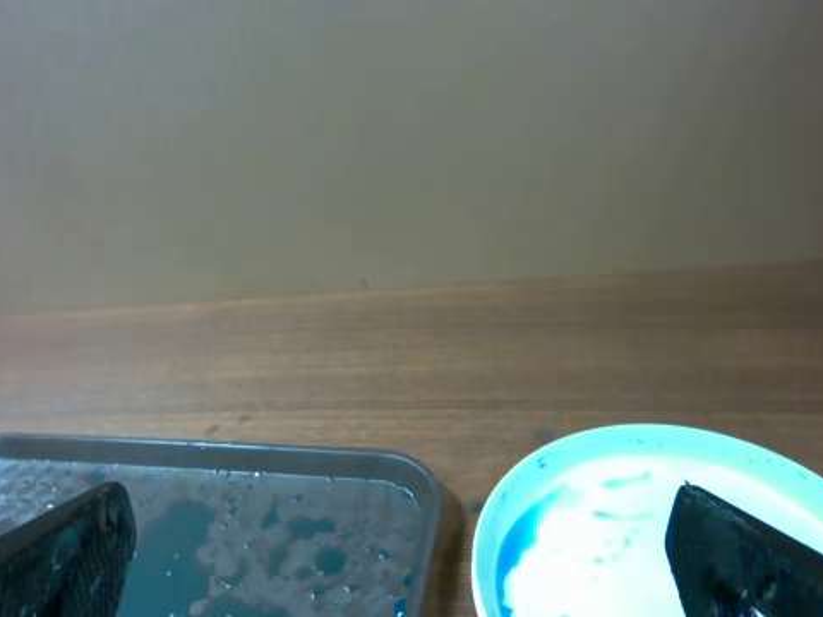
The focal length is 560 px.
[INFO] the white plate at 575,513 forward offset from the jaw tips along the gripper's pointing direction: 6 inches
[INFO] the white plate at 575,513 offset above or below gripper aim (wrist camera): 6 inches down
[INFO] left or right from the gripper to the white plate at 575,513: Right
